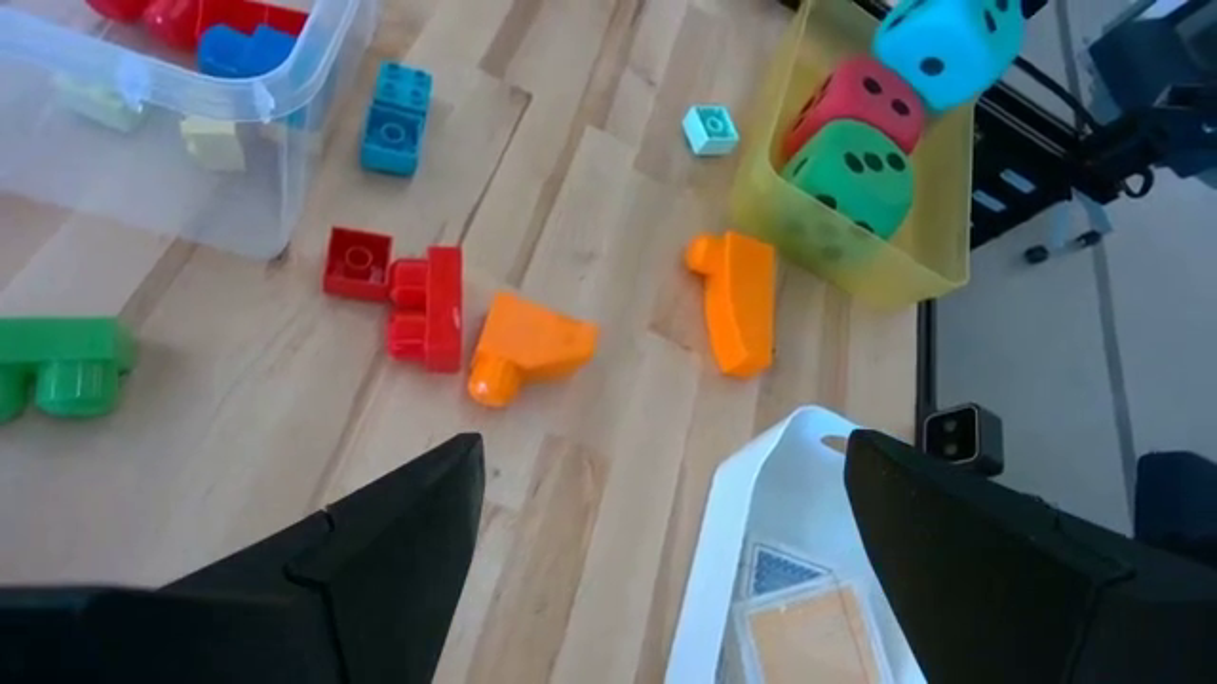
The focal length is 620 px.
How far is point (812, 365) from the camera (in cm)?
45.6
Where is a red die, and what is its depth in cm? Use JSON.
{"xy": [864, 94], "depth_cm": 46.5}
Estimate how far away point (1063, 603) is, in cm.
6.1
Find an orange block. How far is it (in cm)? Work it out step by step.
Location: (733, 257)
Edge pixels: (730, 232), (730, 375)
Apparent span = 375 - 232 = 143 px
Physical span ≈ 9.9 cm
Depth = focal length × physical span / apparent span = 620 × 9.9 / 143 = 42.9 cm
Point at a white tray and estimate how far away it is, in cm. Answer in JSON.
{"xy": [780, 500], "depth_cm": 38.4}
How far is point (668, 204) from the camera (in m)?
0.459
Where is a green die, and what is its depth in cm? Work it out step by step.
Location: (850, 170)
Edge pixels: (809, 141), (909, 203)
Apparent span = √((909 - 809)² + (203 - 141)²) = 118 px
Physical span ≈ 8.3 cm
Depth = focal length × physical span / apparent span = 620 × 8.3 / 118 = 43.6 cm
